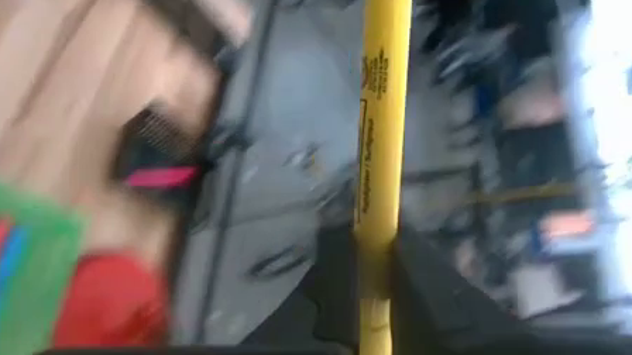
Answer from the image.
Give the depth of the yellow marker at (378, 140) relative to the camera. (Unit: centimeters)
Close to 9.4 centimeters.

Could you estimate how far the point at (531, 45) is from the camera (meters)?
I'd estimate 4.448 meters.

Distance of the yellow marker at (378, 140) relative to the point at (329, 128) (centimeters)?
The distance is about 326.4 centimeters.

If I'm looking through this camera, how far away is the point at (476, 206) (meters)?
3.128 meters.

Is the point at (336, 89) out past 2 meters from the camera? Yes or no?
yes

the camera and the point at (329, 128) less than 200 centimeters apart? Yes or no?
no

